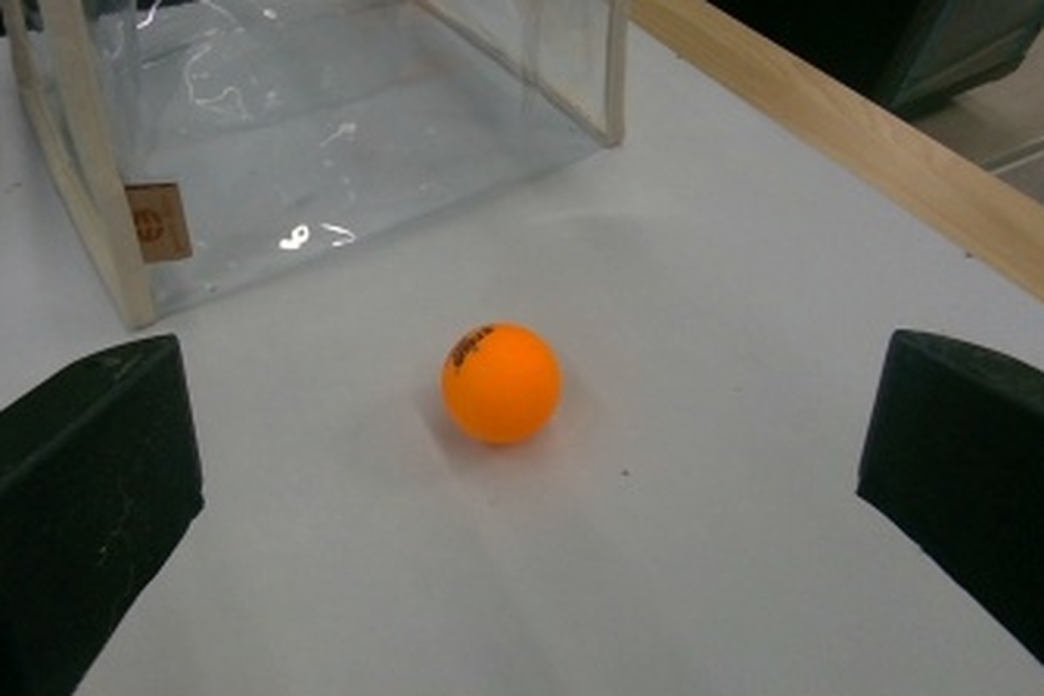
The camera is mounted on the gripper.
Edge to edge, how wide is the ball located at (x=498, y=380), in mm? Approximately 38 millimetres.
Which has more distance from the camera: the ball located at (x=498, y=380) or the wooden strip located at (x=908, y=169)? The wooden strip.
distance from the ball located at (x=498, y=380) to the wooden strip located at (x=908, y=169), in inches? I get 11.9 inches.
